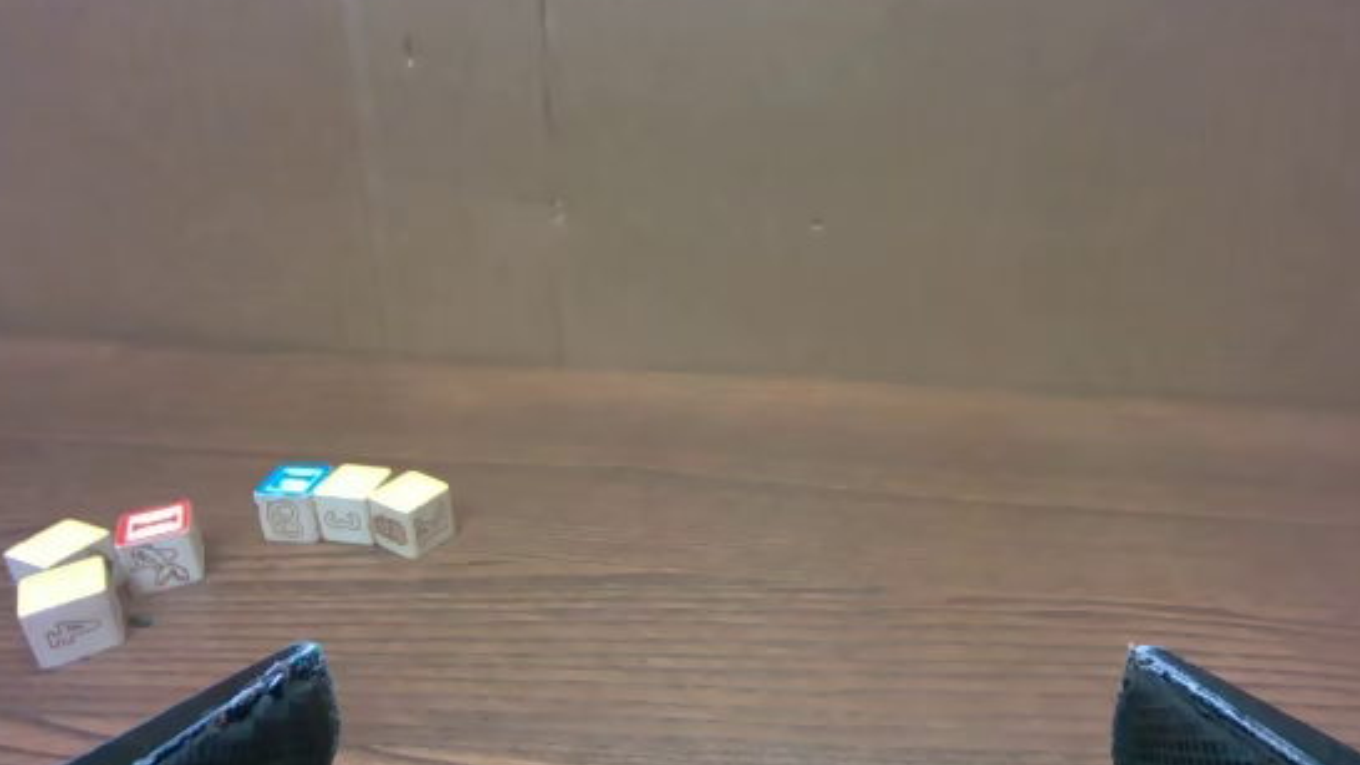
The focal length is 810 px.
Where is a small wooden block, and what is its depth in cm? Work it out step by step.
Position in the image: (70, 616)
Endpoints: (56, 569), (85, 656)
Size in the image = sqrt((85 - 56)^2 + (656 - 569)^2) = 92 px
Physical size ≈ 4.0 cm
Distance from the camera = focal length * physical size / size in the image = 810 * 4.0 / 92 = 35.2 cm
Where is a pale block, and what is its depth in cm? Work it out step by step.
Position in the image: (160, 549)
Endpoints: (150, 510), (169, 587)
Size in the image = sqrt((169 - 150)^2 + (587 - 510)^2) = 79 px
Physical size ≈ 3.9 cm
Distance from the camera = focal length * physical size / size in the image = 810 * 3.9 / 79 = 40.0 cm
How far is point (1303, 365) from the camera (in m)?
0.601
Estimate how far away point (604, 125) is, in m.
0.569
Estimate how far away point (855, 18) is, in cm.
52.5
